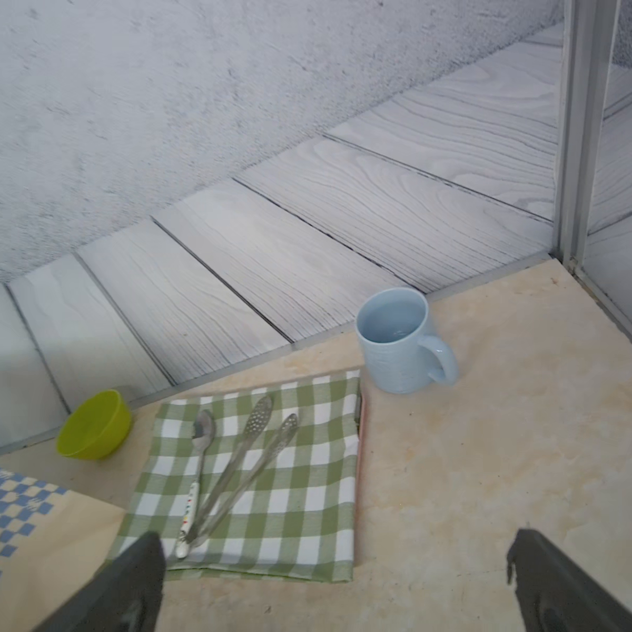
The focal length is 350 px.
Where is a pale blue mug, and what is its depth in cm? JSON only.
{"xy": [401, 345], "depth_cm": 37.1}
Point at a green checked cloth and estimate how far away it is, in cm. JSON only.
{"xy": [279, 493], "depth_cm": 39.7}
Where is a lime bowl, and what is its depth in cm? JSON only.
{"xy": [95, 425], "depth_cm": 56.4}
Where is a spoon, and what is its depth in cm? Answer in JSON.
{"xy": [205, 427], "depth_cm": 49.2}
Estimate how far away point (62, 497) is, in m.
0.38
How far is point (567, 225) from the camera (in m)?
0.42
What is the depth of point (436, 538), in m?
0.32
